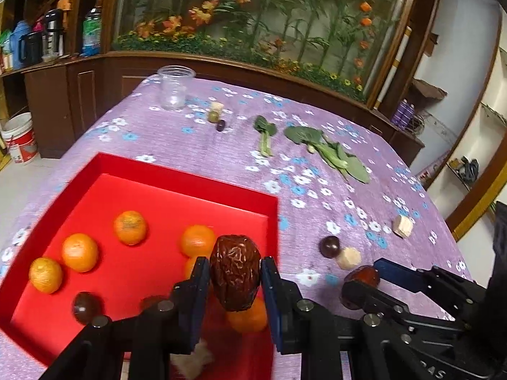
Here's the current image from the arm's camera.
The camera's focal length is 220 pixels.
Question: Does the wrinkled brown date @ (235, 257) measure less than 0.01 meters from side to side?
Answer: no

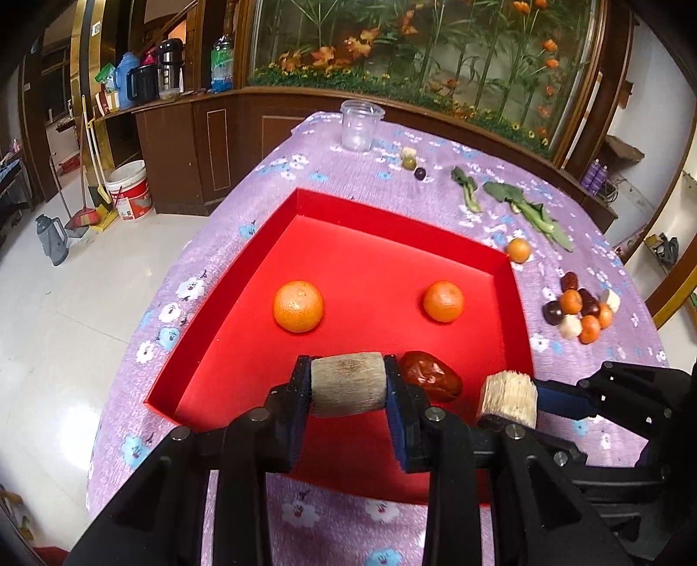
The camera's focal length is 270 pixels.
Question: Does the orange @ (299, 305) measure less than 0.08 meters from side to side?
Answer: yes

